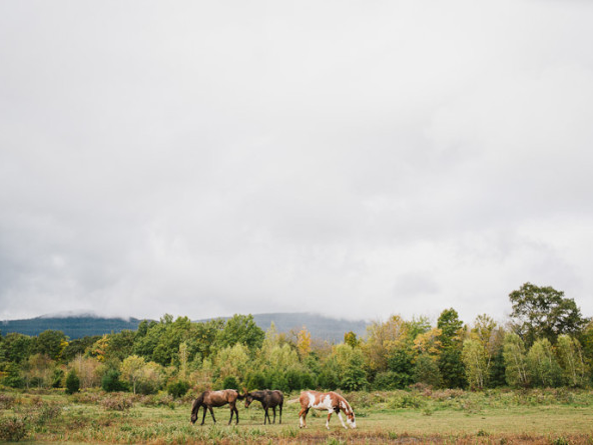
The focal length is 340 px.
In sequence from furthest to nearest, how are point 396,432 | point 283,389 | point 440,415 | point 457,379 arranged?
point 457,379 → point 283,389 → point 440,415 → point 396,432

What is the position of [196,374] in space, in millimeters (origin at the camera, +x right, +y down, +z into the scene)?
(-15626, 23884, 53033)

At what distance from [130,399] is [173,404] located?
8.31 m

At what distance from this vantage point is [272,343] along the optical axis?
66835 millimetres

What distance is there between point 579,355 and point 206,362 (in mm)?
57020

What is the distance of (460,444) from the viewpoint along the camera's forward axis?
13.2 m

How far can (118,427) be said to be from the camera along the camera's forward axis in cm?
1688

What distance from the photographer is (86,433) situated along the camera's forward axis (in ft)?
49.1

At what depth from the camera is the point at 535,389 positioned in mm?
41742

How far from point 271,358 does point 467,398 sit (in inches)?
1165

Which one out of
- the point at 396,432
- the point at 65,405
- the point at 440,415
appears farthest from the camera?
the point at 65,405

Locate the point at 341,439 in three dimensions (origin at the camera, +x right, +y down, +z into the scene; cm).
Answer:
(180, 893, 1413)

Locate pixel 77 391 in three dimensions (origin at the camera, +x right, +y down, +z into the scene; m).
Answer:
(-30.12, 23.37, 46.07)

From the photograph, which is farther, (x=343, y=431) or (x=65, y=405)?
(x=65, y=405)

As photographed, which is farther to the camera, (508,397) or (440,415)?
(508,397)

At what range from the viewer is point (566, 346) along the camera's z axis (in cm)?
4911

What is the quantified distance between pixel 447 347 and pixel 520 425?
145 feet

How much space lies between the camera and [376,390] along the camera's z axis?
163 ft

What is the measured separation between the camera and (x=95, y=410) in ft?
85.5

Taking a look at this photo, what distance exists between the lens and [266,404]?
20324 millimetres

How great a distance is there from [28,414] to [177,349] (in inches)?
2208

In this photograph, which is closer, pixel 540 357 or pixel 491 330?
pixel 540 357

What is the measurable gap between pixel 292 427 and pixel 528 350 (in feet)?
182
